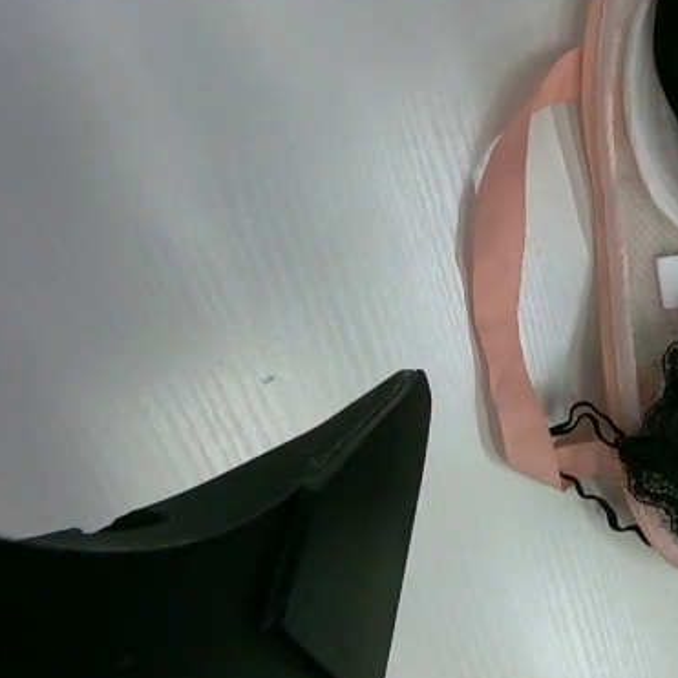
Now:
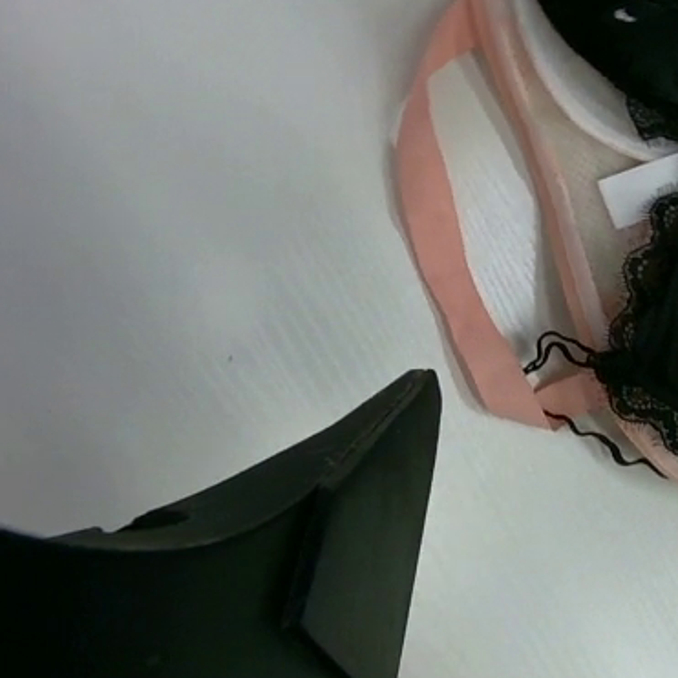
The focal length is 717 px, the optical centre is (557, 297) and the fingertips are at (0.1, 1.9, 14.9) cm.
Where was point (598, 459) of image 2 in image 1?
[594, 523]
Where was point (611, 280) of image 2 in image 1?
[649, 361]
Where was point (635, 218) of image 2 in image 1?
out of view
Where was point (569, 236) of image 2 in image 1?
[619, 308]
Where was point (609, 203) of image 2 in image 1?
[662, 282]
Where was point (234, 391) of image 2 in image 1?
[264, 413]
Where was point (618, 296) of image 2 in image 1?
[655, 384]
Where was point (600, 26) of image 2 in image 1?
out of view
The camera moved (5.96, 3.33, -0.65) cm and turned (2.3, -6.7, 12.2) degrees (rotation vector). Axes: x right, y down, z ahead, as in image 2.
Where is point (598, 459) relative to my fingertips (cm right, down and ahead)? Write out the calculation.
In image 1: (594, 523)
Lens distortion: small
Corrected for the turn = (594, 523) rotated by (-2.3, 6.7, -12.2) degrees = (731, 537)
Shift in x = 731 - 598 = 133 px
Pixels from centre = 731 - 557 = 174 px
Depth = (focal length * move right - pixels from centre * move ahead) / shift = (717 * 5.96 - 174 * (-0.65)) / 133 = (4273.32 - (-113.1)) / 133 = 4386.42 / 133 = 33.0 cm
Right of the camera = (x - centre x) * depth / focal length = (598 - 557) * 33.0 / 717 = 1.9 cm
Down from the camera = (y - centre y) * depth / focal length = (459 - 297) * 33.0 / 717 = 7.5 cm
Offset = (right, down, depth) - fingertips = (1.9, 7.5, 33.0) - (0.1, 1.9, 14.9) = (1.8, 5.6, 18.1) cm
Between the fingers? no
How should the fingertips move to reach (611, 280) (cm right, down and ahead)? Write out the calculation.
In image 1: (649, 361)
Lens distortion: small
Corrected for the turn = (649, 361) rotated by (-2.3, 6.7, -12.2) degrees = (751, 361)
Shift in x = 751 - 611 = 140 px
Pixels from centre = 751 - 557 = 194 px
Depth = (focal length * move right - pixels from centre * move ahead) / shift = (717 * 5.96 - 194 * (-0.65)) / 140 = (4273.32 - (-126.1)) / 140 = 4399.42 / 140 = 31.4 cm
Right of the camera = (x - centre x) * depth / focal length = (611 - 557) * 31.4 / 717 = 2.4 cm
Down from the camera = (y - centre y) * depth / focal length = (280 - 297) * 31.4 / 717 = -0.7 cm
Offset = (right, down, depth) - fingertips = (2.4, -0.7, 31.4) - (0.1, 1.9, 14.9) = (2.3, -2.6, 16.5) cm
Between the fingers? no
